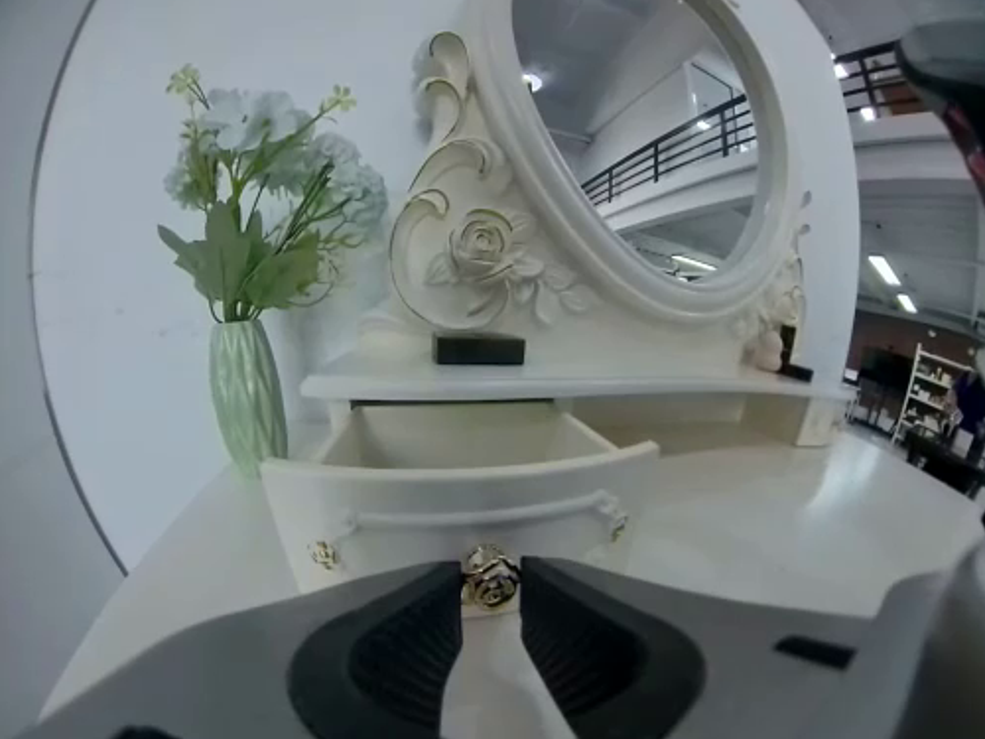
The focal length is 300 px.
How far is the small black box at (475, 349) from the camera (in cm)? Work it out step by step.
Actual span ≈ 6.5 cm
Opposite edges: (432, 349), (525, 349)
Span in pixels = 525 - 432 = 93 px
Distance = focal length · actual span / span in pixels = 300 · 6.5 / 93 = 21.0 cm
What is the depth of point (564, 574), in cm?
8.8
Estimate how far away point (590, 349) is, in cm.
31.7
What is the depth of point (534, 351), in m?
0.307
